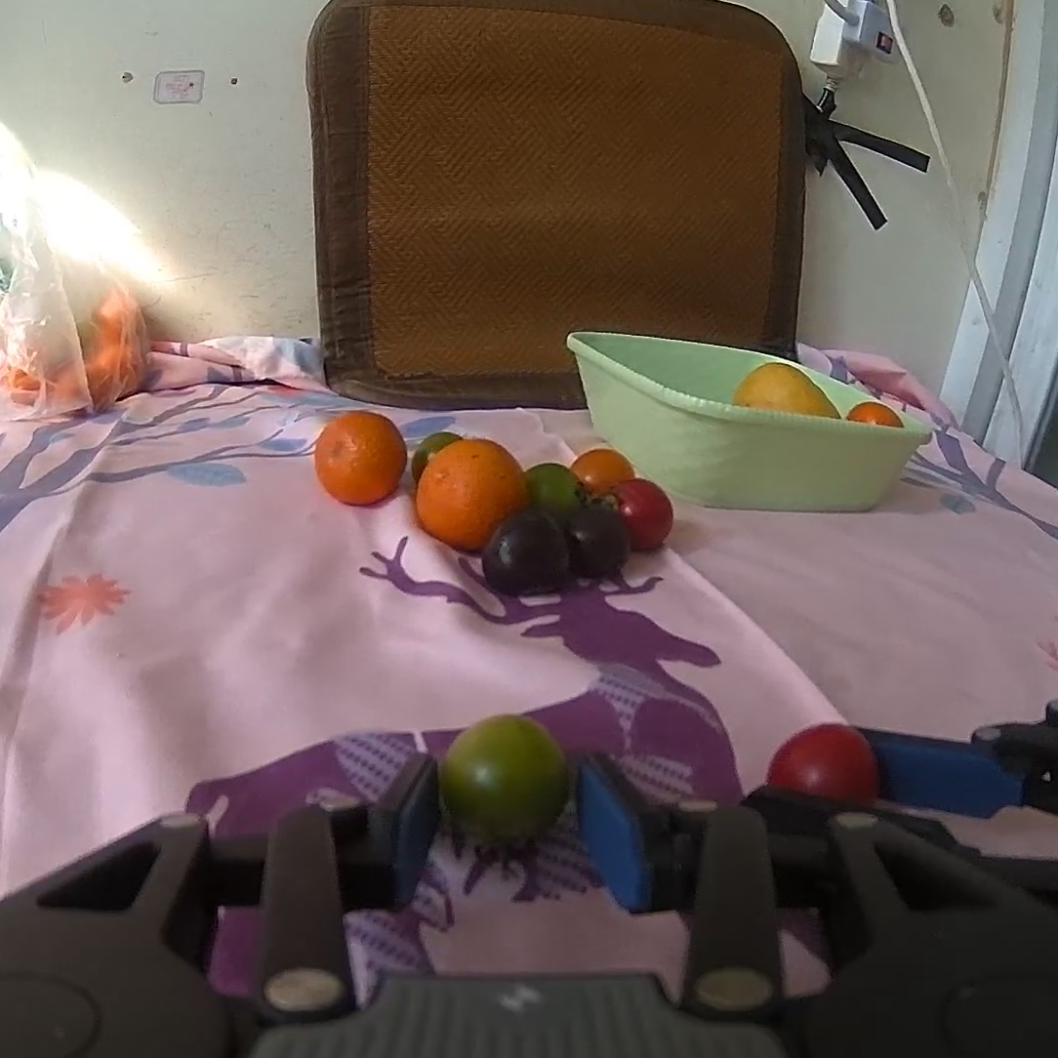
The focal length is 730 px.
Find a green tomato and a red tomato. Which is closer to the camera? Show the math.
Green tomato: at (505, 778), depth ≈ 14.4 cm
Red tomato: at (646, 511), depth ≈ 27.4 cm
Depths: 14.4 < 27.4
Answer: green tomato
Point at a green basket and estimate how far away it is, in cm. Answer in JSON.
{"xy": [747, 451], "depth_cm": 31.2}
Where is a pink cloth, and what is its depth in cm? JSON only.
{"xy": [112, 666], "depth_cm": 18.4}
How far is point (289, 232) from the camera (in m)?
0.445
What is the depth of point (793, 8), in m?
0.418
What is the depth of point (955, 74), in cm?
47.6
